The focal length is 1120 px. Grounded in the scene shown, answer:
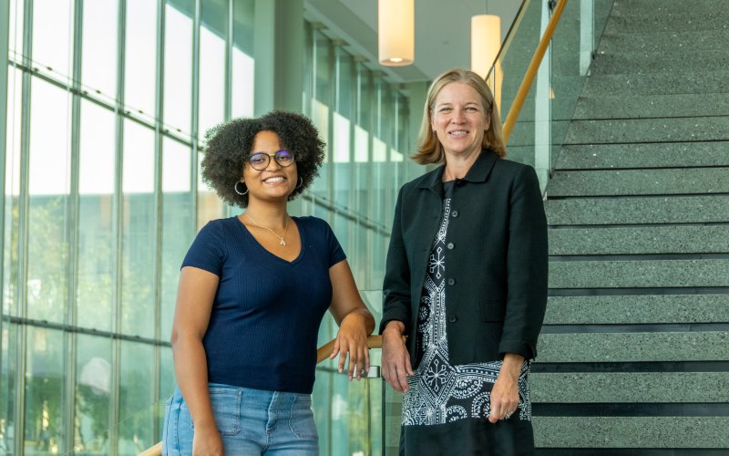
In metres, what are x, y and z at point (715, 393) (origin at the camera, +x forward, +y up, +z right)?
(5.13, -0.76, 1.61)

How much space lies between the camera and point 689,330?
5.57m

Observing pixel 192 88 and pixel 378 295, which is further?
pixel 192 88

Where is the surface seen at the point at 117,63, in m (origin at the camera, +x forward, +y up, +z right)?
(10.69, 1.57, -2.36)

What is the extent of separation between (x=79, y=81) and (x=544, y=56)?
15.1 feet

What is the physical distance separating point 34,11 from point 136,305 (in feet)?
10.5

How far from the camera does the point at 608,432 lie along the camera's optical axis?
5.05m

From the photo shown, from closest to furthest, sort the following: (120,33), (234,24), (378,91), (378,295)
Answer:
(378,295), (120,33), (234,24), (378,91)

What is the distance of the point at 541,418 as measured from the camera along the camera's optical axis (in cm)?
511

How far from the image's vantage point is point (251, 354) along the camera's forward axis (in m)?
2.94

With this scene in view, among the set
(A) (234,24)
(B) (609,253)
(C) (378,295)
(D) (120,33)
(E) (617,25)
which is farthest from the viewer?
(A) (234,24)

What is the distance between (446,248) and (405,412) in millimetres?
497

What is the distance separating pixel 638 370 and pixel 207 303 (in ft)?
9.95

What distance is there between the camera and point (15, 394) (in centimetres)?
909

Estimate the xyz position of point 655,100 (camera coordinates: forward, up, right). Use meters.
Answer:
(7.39, 0.84, 1.92)

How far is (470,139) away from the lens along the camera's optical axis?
326 cm

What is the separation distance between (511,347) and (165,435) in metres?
0.95

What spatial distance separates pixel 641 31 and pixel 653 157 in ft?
7.26

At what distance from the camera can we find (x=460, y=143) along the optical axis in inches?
128

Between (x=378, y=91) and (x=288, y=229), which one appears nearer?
(x=288, y=229)

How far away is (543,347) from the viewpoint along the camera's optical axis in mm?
5512

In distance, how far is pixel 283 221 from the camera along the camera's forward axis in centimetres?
318

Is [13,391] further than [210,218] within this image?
No
